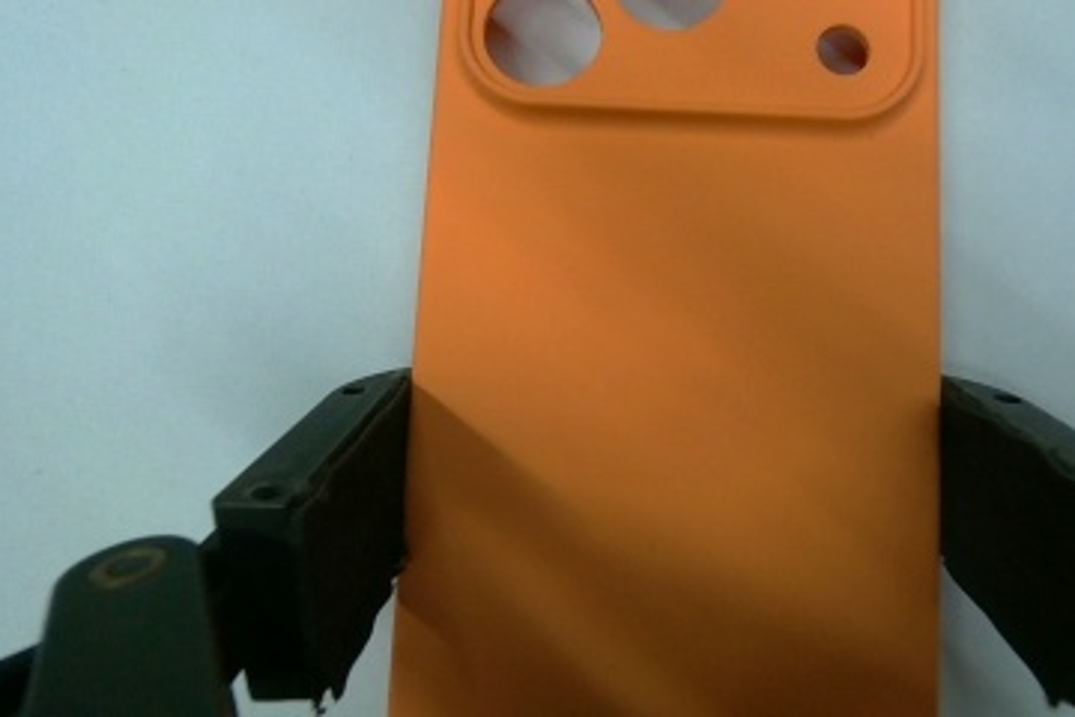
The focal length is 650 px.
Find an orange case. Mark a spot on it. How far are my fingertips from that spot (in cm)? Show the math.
Where the fingertips would meet: at (655, 396), depth ≈ 11.2 cm
Orange case: at (670, 500), depth ≈ 8.0 cm
Forward = object depth − fingertip depth = 8.0 − 11.2 = -3.2 cm
Right of the fingertips ≈ -0.1 cm
Down from the fingertips ≈ 1.1 cm
Straight-line distance = √(forward² + right² + down²) = √((-3.2)² + (-0.1)² + 1.1²) = 3.4 cm
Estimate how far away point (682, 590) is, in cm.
7.9
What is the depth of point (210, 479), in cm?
10.2
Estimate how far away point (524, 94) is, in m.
0.08
